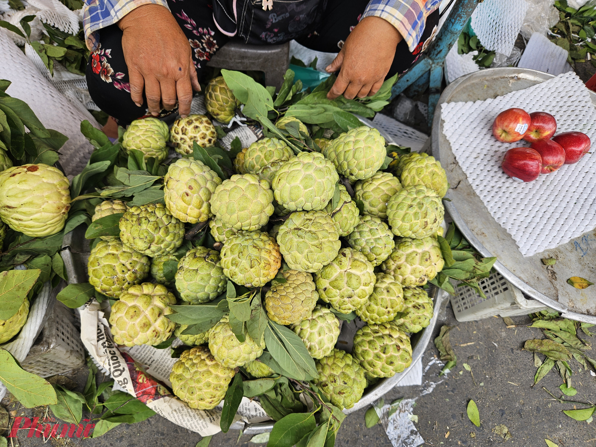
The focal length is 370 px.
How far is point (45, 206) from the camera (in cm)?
45.4
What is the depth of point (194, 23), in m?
0.592
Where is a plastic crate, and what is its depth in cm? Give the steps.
Position in the image: (493, 301)
Opposite edges: (451, 301), (544, 305)
Span in the image = sqrt((544 - 451)^2 + (305 - 301)^2) = 93 px
Real span: about 17.3 cm
Depth = focal length * real span / span in the image = 370 * 17.3 / 93 = 68.8 cm
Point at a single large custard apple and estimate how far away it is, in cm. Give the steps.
Position in the image: (200, 378)
Opposite edges: (180, 354), (220, 401)
Span in the image = sqrt((220 - 180)^2 + (401 - 354)^2) = 62 px
Real span: about 8.0 cm
Depth = focal length * real span / span in the image = 370 * 8.0 / 62 = 47.7 cm
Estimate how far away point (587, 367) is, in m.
0.810
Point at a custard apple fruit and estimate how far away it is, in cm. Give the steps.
Position in the image: (414, 261)
Opposite edges: (382, 270), (440, 253)
Span in the image = sqrt((440 - 382)^2 + (270 - 253)^2) = 60 px
Real span: about 8.2 cm
Depth = focal length * real span / span in the image = 370 * 8.2 / 60 = 50.6 cm
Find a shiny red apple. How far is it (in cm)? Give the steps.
Position in the image: (573, 145)
Opposite edges: (558, 134), (584, 153)
Span in the image = sqrt((584 - 558)^2 + (153 - 134)^2) = 32 px
Real span: about 5.9 cm
Depth = focal length * real span / span in the image = 370 * 5.9 / 32 = 68.2 cm
